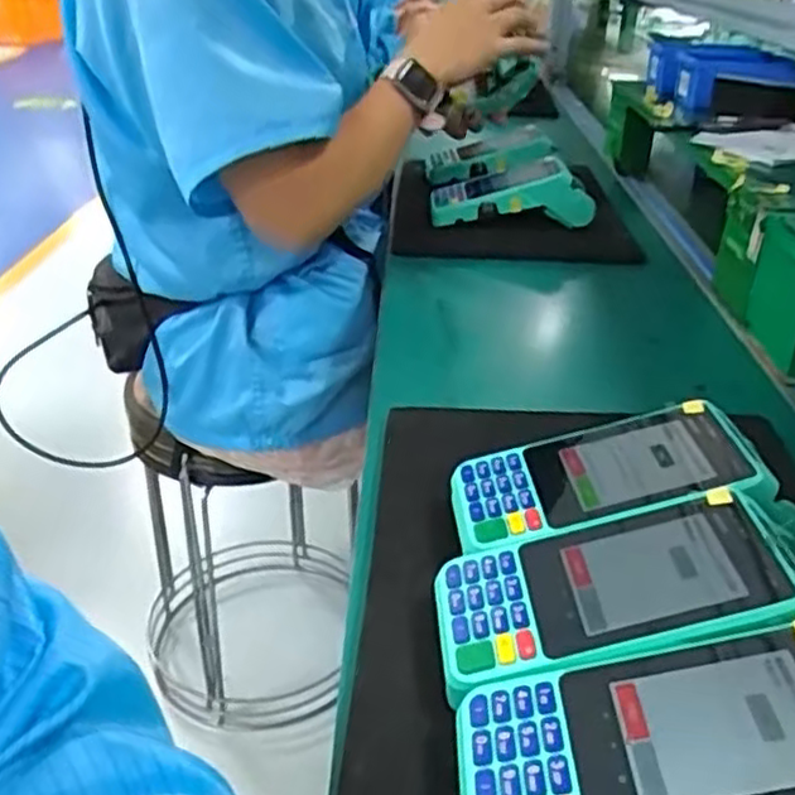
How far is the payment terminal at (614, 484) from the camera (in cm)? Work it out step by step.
Edge pixels: (452, 500), (753, 448)
Real size: about 15.5 cm
Size in the image = sqrt((753 - 452)^2 + (500 - 448)^2) = 305 px
Focal length: about 820 px
Depth = focal length * real size / size in the image = 820 * 15.5 / 305 = 41.7 cm
